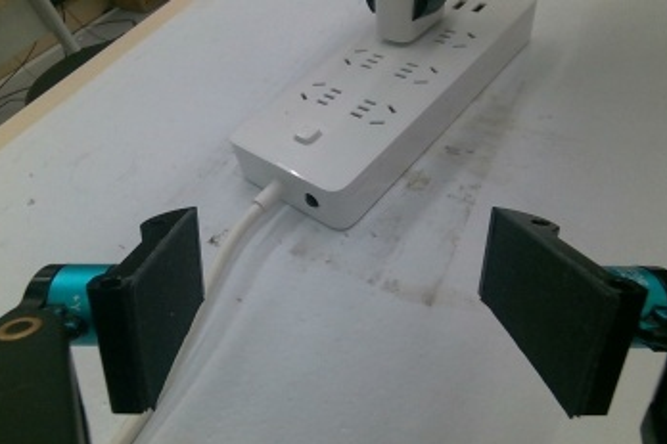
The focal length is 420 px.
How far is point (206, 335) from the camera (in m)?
0.190
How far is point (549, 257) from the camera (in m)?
0.082
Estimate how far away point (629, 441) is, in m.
0.134
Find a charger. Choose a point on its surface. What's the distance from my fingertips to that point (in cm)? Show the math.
Where the fingertips would meet: at (342, 253), depth ≈ 11.2 cm
Charger: at (407, 18), depth ≈ 25.2 cm
Ahead = object depth − fingertip depth = 25.2 − 11.2 = 14.0 cm
Right of the fingertips ≈ 5.3 cm
Down from the fingertips ≈ -13.5 cm
Distance = √(ahead² + right² + down²) = √(14.0² + 5.3² + (-13.5)²) = 20.2 cm
